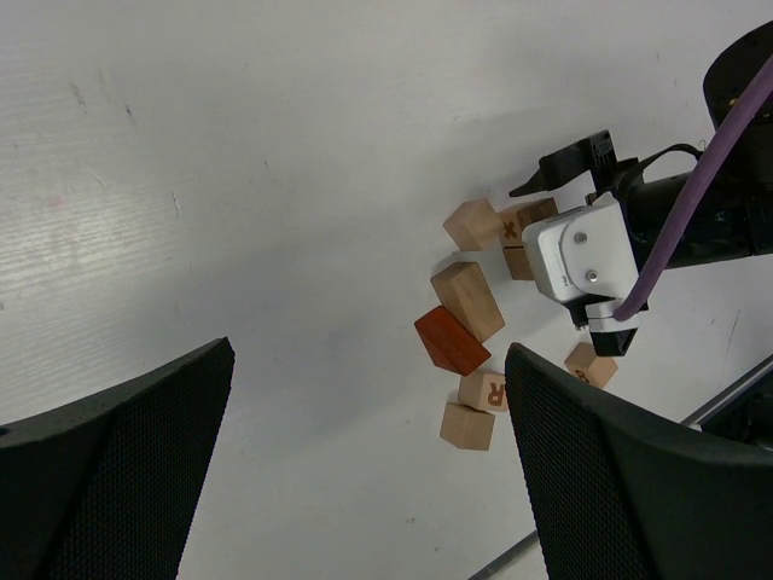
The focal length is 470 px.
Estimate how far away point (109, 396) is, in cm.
9.7
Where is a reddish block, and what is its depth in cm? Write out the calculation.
Pixel: (454, 351)
Endpoints: (423, 318), (473, 370)
Size in the image = √((473 - 423)² + (370 - 318)²) = 72 px
True size ≈ 5.6 cm
Distance from the camera = focal length × true size / size in the image = 470 × 5.6 / 72 = 36.6 cm
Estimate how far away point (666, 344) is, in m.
0.523
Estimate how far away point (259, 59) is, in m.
0.315
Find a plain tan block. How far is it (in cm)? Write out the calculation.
Pixel: (465, 428)
Endpoints: (442, 422), (491, 434)
Size in the image = √((491 - 442)² + (434 - 422)²) = 50 px
True size ≈ 4.1 cm
Distance from the camera = focal length × true size / size in the image = 470 × 4.1 / 50 = 38.5 cm
